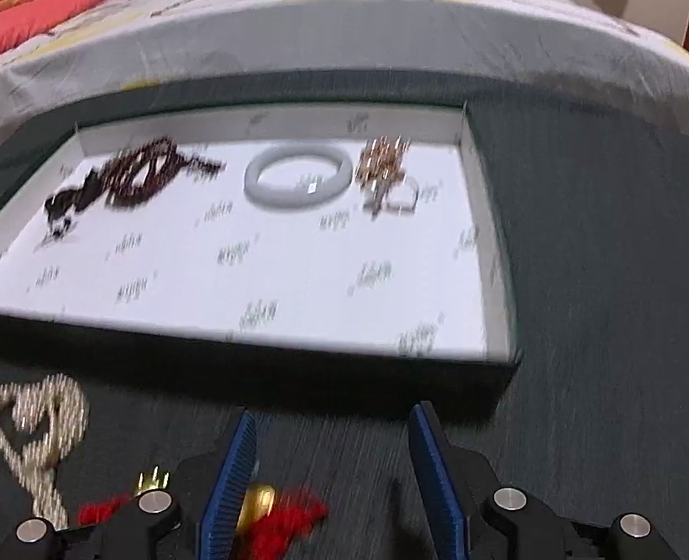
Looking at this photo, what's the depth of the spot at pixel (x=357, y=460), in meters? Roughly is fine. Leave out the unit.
0.15

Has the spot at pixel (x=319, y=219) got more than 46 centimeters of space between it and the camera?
No.

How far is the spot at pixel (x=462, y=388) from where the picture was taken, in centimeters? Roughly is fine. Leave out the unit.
15

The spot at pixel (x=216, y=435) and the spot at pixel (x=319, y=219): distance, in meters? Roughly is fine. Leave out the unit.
0.13

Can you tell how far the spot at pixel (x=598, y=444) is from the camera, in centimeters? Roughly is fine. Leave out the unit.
15

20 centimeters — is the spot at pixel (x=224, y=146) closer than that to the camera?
No.

